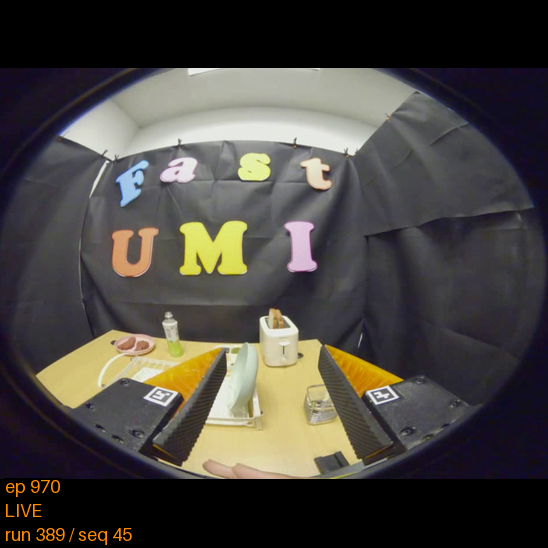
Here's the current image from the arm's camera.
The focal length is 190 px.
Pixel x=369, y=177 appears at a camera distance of 90.3cm.
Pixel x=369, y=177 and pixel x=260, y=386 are 134.4cm apart.
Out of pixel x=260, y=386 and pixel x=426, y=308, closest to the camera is pixel x=260, y=386.
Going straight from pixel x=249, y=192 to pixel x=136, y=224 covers 67.6cm.
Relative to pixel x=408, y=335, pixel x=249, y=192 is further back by 33.2cm.
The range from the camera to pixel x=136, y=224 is 78.0cm.
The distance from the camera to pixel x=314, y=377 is 51.7cm.
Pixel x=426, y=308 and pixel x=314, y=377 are 53.2cm apart.
